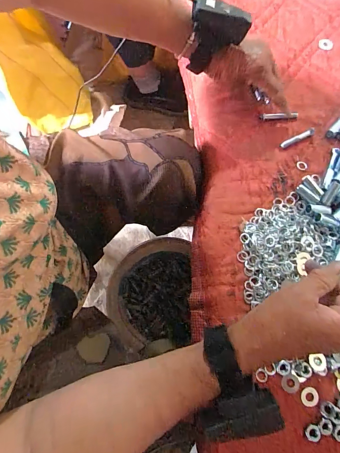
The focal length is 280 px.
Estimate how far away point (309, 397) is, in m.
0.341
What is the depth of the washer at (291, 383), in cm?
34.1
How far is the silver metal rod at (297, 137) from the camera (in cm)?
42.7
